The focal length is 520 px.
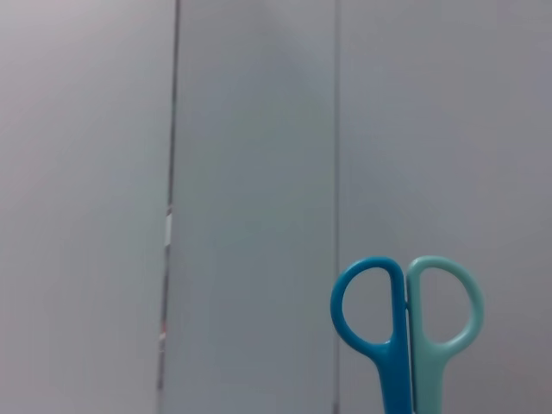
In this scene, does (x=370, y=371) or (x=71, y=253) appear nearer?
(x=370, y=371)

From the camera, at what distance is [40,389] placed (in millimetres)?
696

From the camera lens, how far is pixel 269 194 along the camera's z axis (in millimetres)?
629

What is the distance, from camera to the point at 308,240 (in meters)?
0.583

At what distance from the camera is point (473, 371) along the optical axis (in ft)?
1.426

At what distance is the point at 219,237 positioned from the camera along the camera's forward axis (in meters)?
0.672

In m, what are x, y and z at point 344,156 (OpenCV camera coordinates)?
(0.067, -0.055, 0.554)

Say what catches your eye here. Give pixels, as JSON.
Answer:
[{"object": "blue scissors", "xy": [405, 331]}]

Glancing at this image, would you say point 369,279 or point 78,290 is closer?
point 369,279

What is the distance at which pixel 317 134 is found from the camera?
0.585m

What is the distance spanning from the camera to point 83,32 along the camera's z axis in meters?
0.710

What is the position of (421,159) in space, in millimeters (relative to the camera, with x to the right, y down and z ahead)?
(133, -46, 500)

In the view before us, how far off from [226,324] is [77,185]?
0.915 feet

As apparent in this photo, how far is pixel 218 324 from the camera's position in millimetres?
665

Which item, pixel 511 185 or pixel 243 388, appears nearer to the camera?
pixel 511 185

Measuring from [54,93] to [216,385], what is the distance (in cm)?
43.7

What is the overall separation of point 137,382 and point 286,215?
33.5 cm

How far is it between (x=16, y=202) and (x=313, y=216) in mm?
397
